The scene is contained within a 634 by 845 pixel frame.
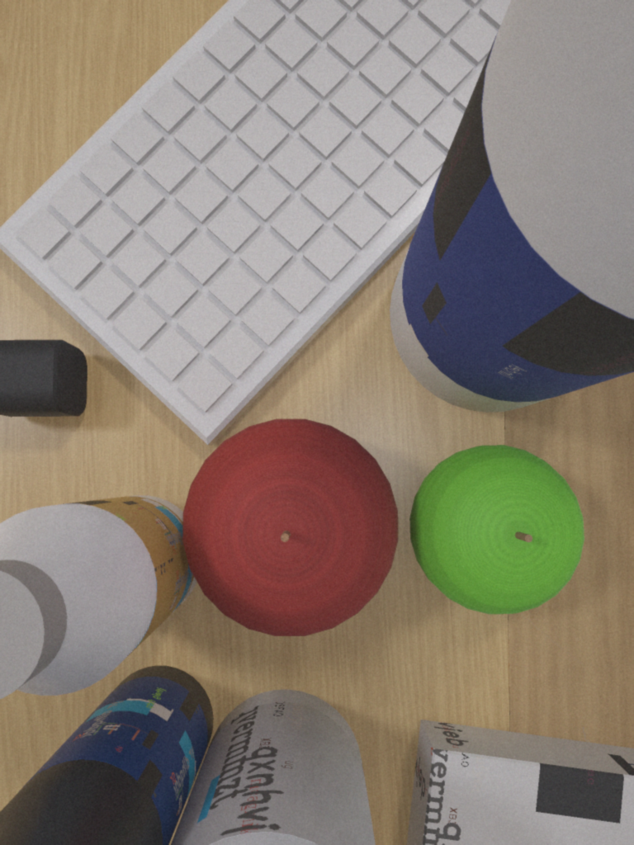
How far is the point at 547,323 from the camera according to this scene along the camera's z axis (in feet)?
0.465

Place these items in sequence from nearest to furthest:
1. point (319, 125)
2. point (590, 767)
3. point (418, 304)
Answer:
point (418, 304), point (590, 767), point (319, 125)

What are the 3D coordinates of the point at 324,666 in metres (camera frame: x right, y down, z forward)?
(0.003, 0.104, 0.266)

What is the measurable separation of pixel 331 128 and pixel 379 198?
0.037 metres

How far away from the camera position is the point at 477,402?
0.824 feet

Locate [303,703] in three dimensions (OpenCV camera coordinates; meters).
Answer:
(-0.005, 0.113, 0.252)

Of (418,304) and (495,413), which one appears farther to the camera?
(495,413)

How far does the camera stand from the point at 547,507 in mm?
215

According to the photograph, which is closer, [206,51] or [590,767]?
[590,767]

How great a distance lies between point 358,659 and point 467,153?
0.207m

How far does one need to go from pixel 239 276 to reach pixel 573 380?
14.3cm

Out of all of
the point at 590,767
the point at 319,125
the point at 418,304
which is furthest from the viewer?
the point at 319,125

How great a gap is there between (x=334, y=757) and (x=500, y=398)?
0.140 metres

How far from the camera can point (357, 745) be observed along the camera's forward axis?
261 mm

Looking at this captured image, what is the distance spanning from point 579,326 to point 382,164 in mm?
164

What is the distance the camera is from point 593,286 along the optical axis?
0.382 feet

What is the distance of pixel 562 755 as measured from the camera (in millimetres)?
245

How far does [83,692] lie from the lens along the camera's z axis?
0.265 meters

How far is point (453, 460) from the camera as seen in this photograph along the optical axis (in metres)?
0.236

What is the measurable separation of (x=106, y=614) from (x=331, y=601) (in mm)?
72

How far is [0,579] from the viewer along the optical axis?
5.55 inches

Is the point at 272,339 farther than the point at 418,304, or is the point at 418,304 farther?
the point at 272,339

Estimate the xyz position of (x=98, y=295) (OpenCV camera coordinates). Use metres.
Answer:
(-0.091, -0.053, 0.261)
